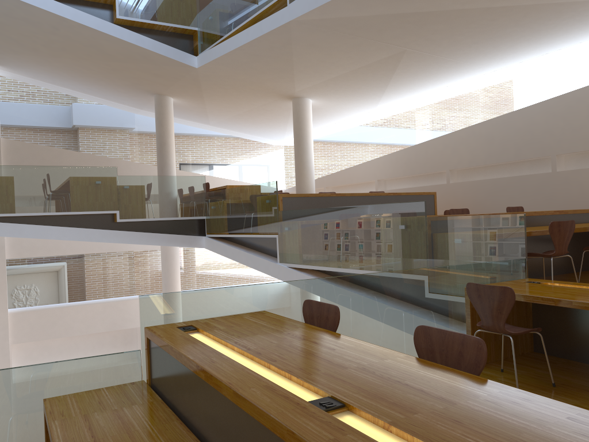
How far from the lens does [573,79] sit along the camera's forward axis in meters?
7.77

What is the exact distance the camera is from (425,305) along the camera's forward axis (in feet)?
12.6

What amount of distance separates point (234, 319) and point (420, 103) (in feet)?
28.7

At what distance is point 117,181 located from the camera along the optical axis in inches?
351

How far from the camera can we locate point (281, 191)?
11455 mm

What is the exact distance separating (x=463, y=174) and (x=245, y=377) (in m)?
8.77

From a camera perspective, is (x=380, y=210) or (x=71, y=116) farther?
(x=71, y=116)

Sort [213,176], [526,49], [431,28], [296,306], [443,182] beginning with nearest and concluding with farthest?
[296,306] → [431,28] → [526,49] → [443,182] → [213,176]

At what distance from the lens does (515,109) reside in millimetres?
8677

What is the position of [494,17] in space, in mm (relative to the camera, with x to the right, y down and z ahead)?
(2647, -2692, 6754)

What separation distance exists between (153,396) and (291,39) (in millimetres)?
6289

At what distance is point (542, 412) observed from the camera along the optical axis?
1436 mm

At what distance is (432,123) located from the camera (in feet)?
34.0

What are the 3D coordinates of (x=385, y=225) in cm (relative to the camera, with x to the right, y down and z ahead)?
(102, 5, 569)

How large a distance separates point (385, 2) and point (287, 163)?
31.3 ft

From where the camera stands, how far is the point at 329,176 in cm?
1348

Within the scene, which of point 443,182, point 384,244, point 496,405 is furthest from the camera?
point 443,182

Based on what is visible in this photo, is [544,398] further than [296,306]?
No

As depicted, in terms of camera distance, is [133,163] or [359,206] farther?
[133,163]

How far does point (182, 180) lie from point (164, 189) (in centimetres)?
38

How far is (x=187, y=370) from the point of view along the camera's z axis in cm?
224

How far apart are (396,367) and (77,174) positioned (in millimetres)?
7915

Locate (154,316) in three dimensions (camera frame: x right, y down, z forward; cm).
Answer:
(-83, 56, 301)
